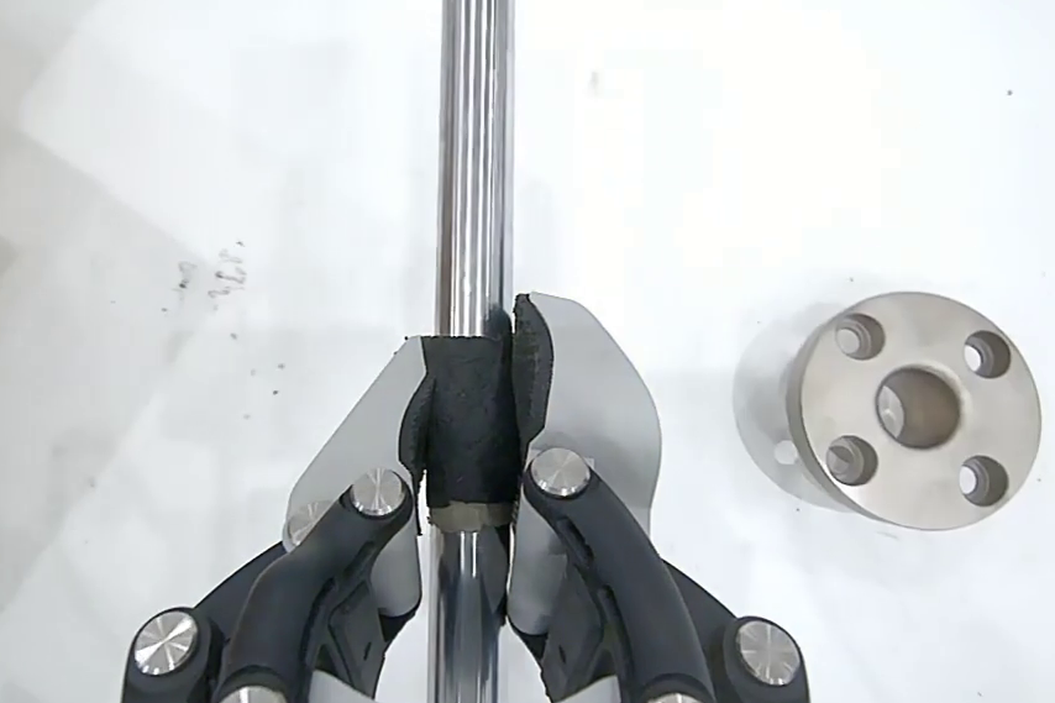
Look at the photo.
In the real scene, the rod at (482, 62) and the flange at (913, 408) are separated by 132 mm, point to point.
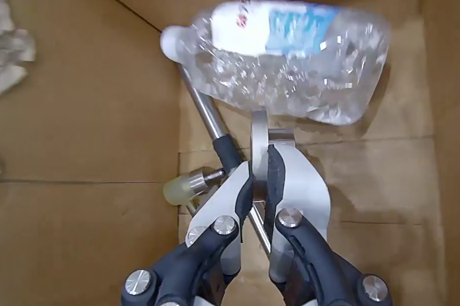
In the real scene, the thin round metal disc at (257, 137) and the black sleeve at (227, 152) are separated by 87 mm, point to point.
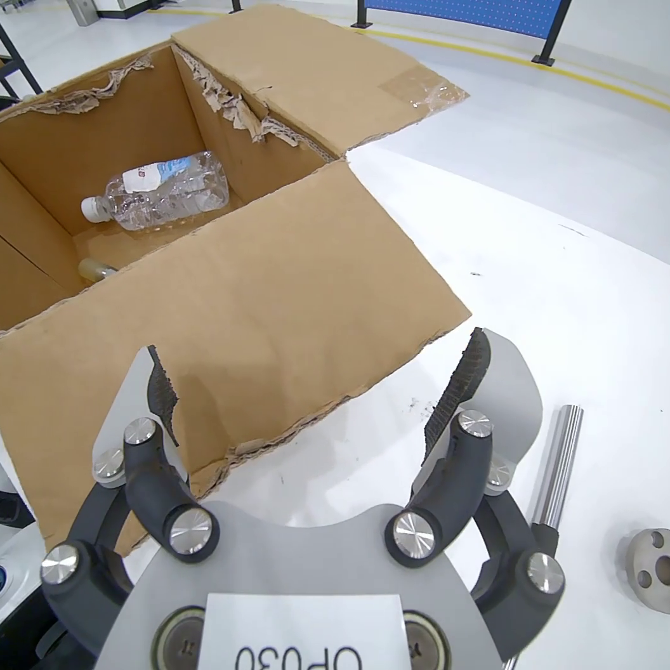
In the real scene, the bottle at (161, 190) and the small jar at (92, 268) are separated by 123 mm, point to point.
